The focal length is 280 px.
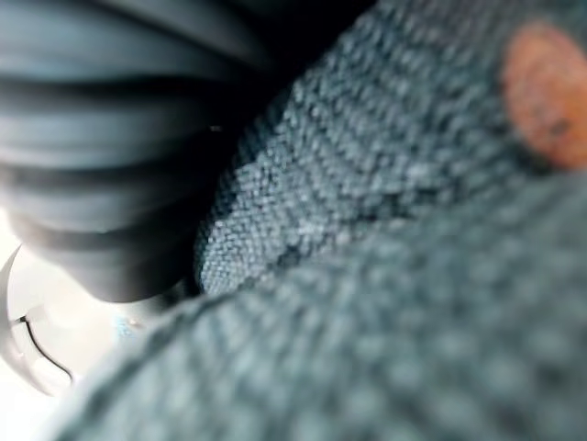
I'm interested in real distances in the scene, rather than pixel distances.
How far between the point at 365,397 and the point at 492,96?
0.078 meters

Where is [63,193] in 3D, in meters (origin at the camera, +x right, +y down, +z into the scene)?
(-0.050, -0.009, 0.063)

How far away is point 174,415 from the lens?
2.18 inches

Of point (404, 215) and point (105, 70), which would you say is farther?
point (404, 215)

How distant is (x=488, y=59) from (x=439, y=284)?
0.191ft

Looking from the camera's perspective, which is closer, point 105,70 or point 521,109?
point 105,70

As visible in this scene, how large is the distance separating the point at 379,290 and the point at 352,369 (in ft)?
0.067

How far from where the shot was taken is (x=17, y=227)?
6.9cm

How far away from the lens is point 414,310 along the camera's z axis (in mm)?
64

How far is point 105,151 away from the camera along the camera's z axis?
0.182ft

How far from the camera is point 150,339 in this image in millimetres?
68

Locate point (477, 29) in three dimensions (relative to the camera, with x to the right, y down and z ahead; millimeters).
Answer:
(48, -51, 70)

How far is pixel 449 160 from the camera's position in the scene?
0.075m

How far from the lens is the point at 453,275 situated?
65 mm

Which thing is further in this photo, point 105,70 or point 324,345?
point 324,345

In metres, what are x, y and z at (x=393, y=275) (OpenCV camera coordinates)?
(0.028, 0.011, 0.072)

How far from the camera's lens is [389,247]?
0.079 metres

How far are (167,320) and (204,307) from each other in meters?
0.012

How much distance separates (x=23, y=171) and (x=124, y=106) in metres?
0.032

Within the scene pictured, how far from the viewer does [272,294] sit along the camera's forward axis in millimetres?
65

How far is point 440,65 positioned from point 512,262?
0.180 ft
